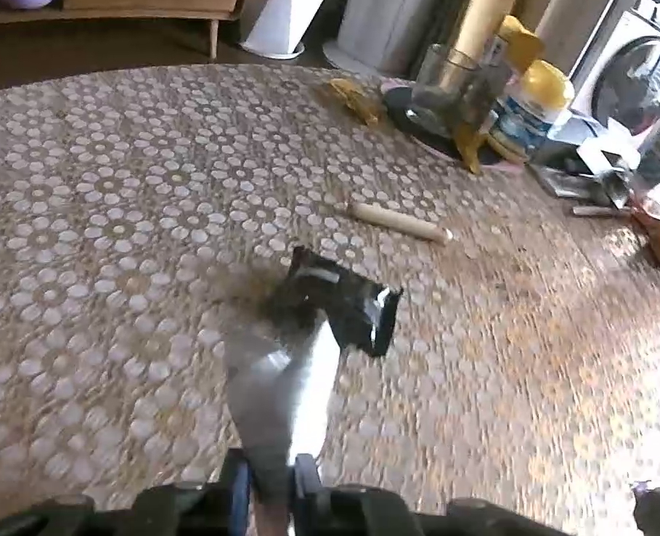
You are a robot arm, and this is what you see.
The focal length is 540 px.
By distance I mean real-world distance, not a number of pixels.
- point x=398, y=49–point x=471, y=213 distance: 137.4 cm
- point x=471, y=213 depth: 46.0 cm
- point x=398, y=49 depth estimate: 165.7 cm
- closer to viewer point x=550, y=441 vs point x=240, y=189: point x=550, y=441
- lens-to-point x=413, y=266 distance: 38.3 cm
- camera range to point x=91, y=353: 25.5 cm
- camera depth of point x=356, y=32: 168.8 cm
